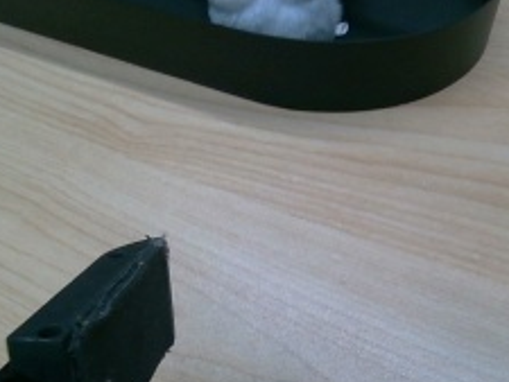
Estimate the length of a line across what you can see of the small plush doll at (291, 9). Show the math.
Real size ≈ 5.5 cm
Edge pixels: (209, 9), (340, 9)
Size in pixels = 340 − 209 = 131 px
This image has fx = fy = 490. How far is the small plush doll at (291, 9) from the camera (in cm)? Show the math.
Depth = focal length × real size ÷ size in pixels = 490 × 5.5 ÷ 131 = 20.6 cm
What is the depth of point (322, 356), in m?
0.131
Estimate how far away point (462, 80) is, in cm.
20.5
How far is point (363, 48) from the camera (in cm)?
17.0
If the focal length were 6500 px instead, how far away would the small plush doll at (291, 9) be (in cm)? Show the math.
Depth = focal length × real size ÷ size in pixels = 6500 × 5.5 ÷ 131 = 272.9 cm
